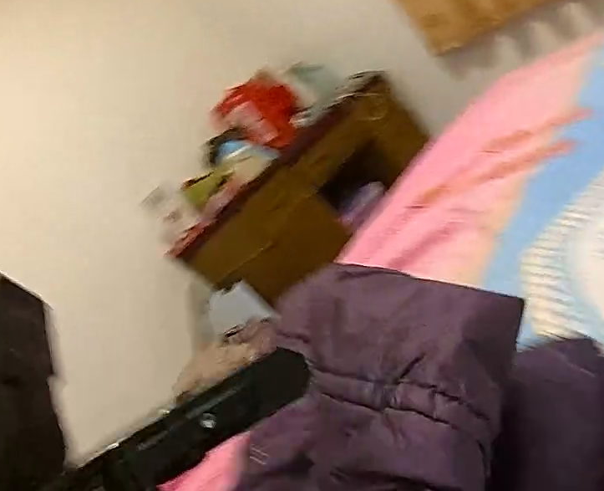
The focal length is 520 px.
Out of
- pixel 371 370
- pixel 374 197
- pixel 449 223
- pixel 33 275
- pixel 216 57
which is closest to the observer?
pixel 371 370

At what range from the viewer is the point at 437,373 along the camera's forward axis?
5.55 inches

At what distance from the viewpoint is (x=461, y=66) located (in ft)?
7.099

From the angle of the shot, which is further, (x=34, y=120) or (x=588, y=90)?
(x=34, y=120)

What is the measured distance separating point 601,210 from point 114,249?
1.951 meters

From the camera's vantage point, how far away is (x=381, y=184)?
232.0cm

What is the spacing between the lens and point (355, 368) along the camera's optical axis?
164mm

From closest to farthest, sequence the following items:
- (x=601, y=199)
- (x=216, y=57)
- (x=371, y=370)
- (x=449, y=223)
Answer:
(x=371, y=370), (x=601, y=199), (x=449, y=223), (x=216, y=57)

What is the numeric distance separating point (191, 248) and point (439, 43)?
4.345ft

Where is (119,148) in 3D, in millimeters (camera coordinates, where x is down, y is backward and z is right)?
(-464, -2191, -819)

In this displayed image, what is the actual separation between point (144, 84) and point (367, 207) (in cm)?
124.4

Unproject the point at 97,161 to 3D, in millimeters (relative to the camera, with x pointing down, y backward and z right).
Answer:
(-405, -2123, -898)

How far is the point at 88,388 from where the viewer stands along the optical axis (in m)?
1.824

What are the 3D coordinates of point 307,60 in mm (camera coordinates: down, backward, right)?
(-971, -2603, -19)

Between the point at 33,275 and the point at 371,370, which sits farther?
the point at 33,275

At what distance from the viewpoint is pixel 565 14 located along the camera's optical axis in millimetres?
1739

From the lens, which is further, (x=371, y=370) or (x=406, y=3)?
(x=406, y=3)

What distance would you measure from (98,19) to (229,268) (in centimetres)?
152.8

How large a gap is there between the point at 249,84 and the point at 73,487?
7.847 feet

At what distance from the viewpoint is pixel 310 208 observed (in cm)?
193.0

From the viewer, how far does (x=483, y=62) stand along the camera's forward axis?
2094 mm

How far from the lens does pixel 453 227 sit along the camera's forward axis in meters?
0.588

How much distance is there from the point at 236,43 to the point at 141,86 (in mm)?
613
